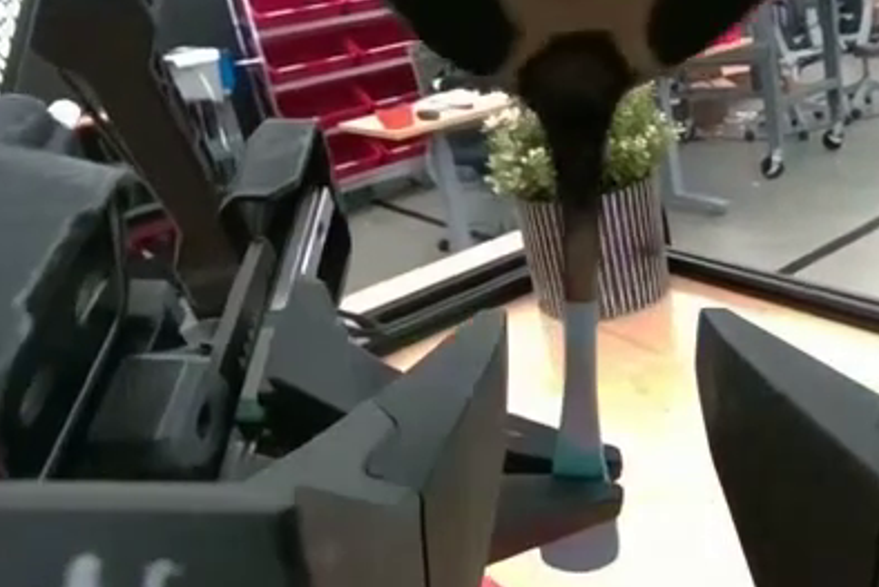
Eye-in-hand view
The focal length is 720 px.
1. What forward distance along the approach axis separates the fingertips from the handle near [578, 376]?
Approximately 2.8 centimetres.
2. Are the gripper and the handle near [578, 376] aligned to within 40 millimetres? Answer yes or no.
yes
